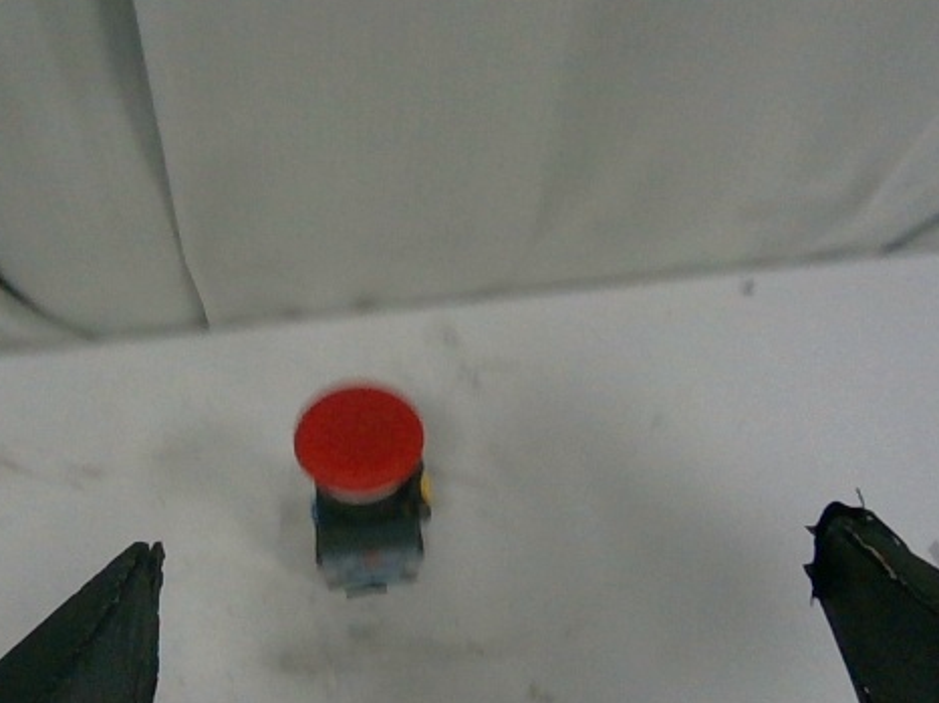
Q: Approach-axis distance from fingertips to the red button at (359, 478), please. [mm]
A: In the pointing direction, the distance still to close between the jaws and the red button at (359, 478) is 106mm.
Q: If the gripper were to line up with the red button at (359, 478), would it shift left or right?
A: The lateral correction needed for the red button at (359, 478) is to the left.
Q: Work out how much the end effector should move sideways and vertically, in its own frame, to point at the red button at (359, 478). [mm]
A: The in-plane displacement from the gripper axis to the red button at (359, 478) amounts to 18mm left and 72mm down.
